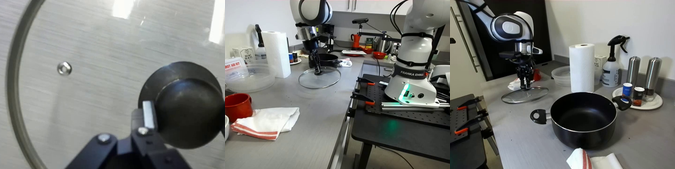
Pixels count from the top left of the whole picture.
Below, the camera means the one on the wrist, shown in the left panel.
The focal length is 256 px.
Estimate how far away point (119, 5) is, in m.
0.27
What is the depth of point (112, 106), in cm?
27.4
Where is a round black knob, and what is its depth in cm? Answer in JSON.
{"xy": [190, 114], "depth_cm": 15.5}
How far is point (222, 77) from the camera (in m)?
0.27
